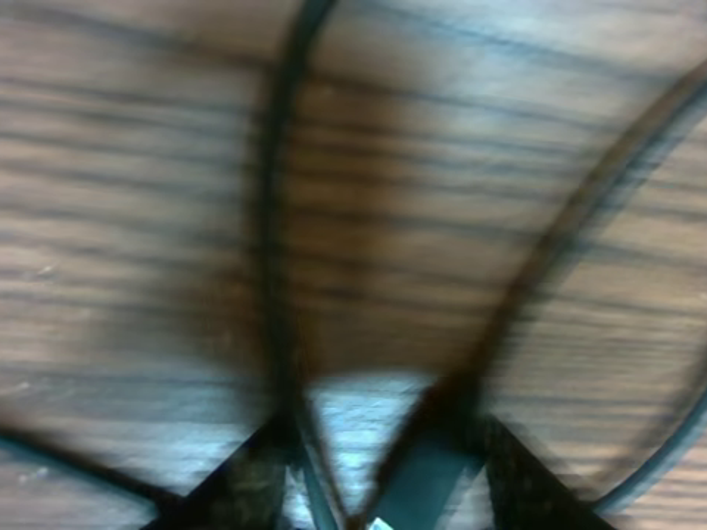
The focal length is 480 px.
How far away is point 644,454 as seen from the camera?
10.3cm

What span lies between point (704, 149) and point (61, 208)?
0.112 meters

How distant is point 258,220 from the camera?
0.084 meters

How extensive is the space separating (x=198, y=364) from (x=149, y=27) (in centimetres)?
5.7

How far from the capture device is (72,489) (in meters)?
0.101

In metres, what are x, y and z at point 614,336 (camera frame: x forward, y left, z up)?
(0.093, -0.053, -0.015)

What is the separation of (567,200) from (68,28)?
0.085 m

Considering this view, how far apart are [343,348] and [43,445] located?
0.202 feet

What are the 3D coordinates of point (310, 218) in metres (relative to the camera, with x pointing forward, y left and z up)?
(0.084, 0.007, 0.008)

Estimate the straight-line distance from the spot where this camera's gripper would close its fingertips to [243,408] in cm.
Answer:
2.9

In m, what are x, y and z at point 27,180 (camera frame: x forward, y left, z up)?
(0.081, 0.052, 0.014)

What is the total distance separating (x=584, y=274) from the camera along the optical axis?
8.9 centimetres

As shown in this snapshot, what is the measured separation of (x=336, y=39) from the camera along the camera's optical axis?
0.245 feet

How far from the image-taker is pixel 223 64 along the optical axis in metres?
0.076

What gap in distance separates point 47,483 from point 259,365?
5.0 centimetres

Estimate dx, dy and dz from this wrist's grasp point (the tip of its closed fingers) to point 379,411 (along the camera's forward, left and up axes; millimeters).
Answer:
(2, 2, 4)

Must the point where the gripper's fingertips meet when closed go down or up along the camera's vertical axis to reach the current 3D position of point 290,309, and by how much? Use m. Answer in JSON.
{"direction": "up", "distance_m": 0.026}

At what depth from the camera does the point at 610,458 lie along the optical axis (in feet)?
0.338

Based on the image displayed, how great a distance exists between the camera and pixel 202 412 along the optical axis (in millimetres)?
96

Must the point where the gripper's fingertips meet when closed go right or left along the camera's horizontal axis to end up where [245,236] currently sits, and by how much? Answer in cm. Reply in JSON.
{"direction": "left", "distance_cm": 2.5}

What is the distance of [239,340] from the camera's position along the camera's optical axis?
0.299 ft
